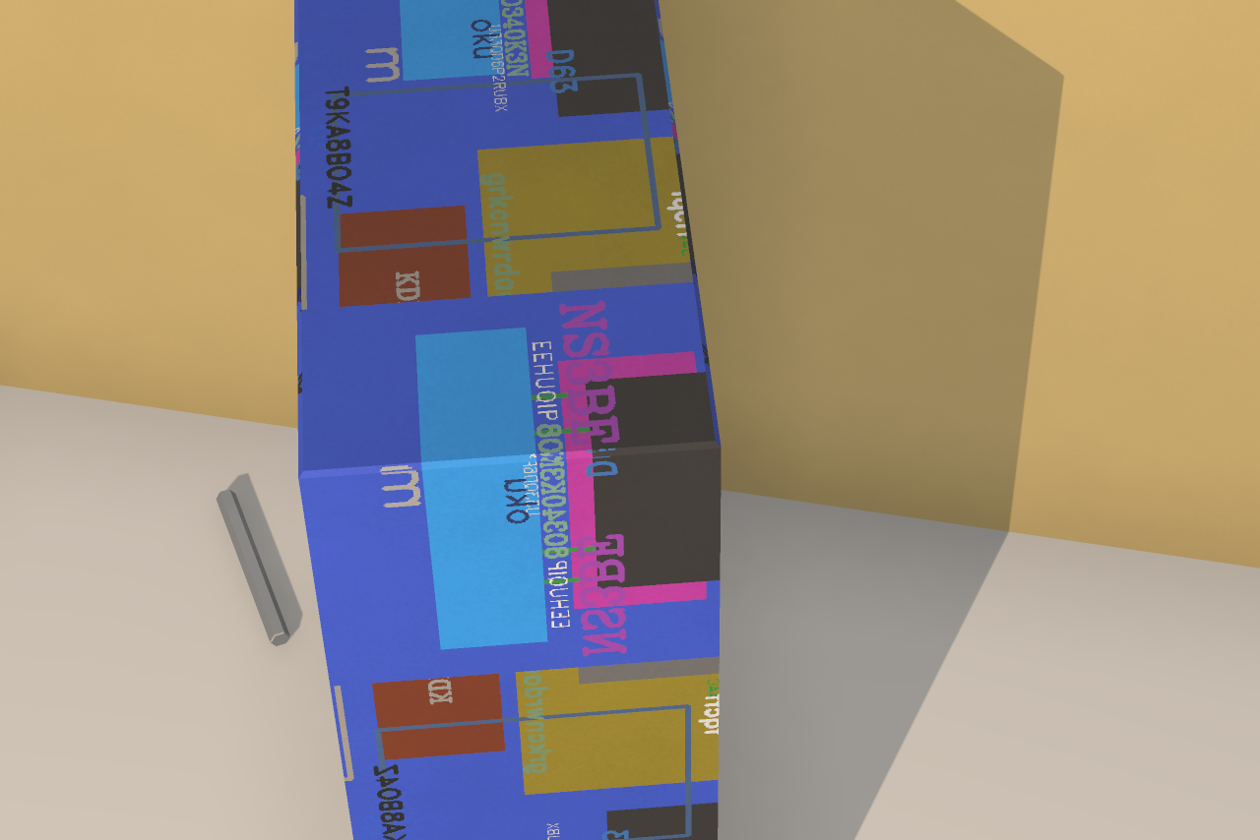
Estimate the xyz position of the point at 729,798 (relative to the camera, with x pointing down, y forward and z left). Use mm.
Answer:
(83, 639, -22)

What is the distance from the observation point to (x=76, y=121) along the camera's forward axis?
0.652 meters

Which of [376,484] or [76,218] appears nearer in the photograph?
[376,484]

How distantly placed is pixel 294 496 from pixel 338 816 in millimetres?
94

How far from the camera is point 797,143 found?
612 mm

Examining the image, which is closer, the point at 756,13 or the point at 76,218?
the point at 756,13

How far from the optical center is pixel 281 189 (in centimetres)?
65.5

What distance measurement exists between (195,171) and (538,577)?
230mm

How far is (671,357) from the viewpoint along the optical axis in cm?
45.0

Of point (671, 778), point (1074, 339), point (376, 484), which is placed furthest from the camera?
point (1074, 339)

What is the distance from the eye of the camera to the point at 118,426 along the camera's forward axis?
0.716 m

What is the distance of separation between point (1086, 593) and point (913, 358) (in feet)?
0.237

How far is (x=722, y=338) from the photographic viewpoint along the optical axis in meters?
0.661

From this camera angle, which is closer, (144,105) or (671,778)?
(671,778)

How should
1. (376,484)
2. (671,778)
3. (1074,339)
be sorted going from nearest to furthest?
1. (376,484)
2. (671,778)
3. (1074,339)

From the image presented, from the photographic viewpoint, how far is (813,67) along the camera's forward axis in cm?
59.6

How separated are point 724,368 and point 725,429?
0.068ft

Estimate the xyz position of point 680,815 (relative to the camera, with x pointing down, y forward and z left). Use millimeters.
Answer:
(69, 508, -9)

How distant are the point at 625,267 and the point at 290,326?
238 mm

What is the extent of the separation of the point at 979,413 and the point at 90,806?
0.216 m

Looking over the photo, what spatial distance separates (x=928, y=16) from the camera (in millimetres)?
581

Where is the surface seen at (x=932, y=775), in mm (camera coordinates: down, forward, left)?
(78, 642, -66)

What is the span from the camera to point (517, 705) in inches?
18.92
